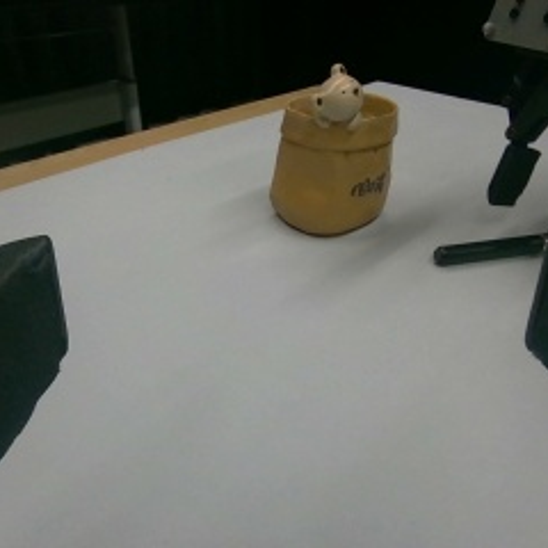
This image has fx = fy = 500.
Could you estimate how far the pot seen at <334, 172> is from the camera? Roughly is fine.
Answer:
The camera is separated from the pot seen at <334, 172> by 314 millimetres.
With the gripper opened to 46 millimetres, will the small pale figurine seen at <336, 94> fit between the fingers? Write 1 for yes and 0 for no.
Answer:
1
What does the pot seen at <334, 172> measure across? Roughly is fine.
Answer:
The true width of the pot seen at <334, 172> is 76 millimetres.
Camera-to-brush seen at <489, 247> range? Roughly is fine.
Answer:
Along the camera's viewing axis, the brush seen at <489, 247> is 313 millimetres out.
